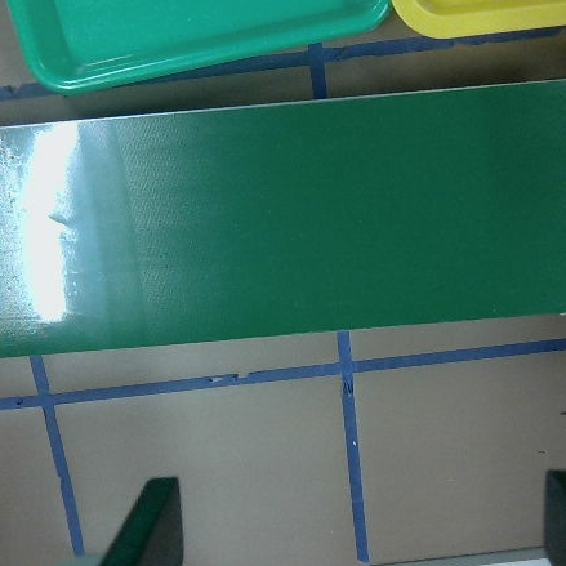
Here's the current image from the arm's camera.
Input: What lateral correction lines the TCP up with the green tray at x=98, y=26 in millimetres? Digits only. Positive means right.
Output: -163
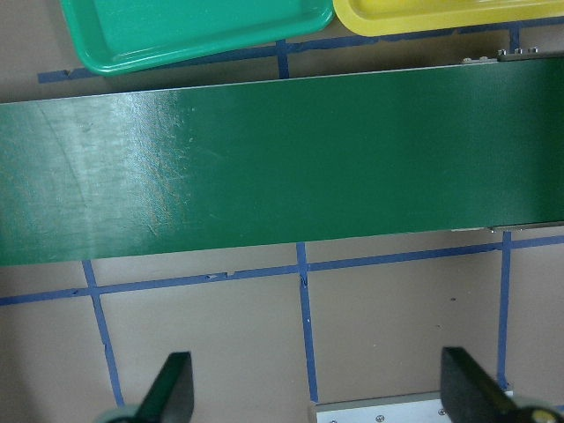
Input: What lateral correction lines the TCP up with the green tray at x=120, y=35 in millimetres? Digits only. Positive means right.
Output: -174
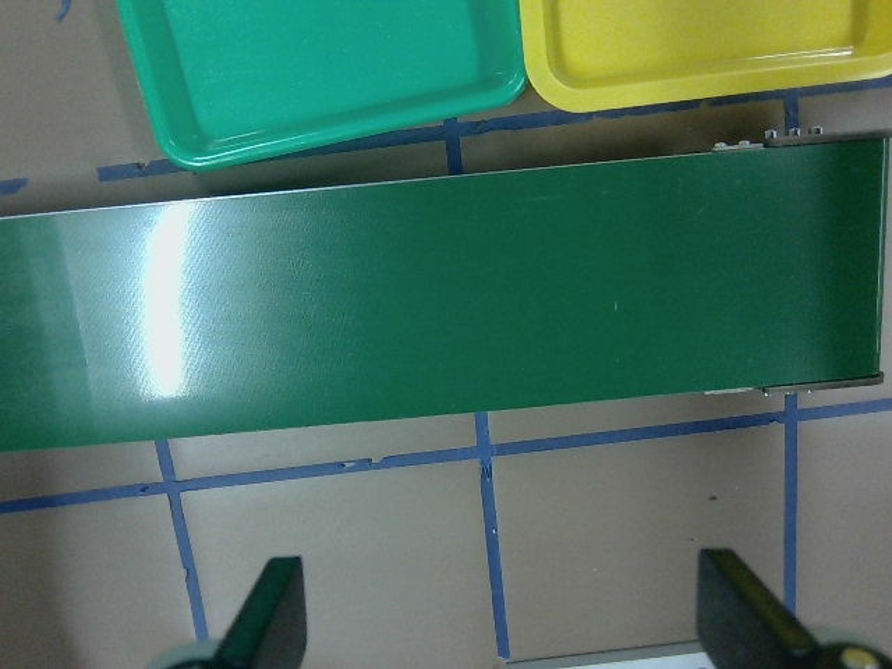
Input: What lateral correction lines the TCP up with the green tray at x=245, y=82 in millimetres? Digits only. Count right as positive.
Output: -150
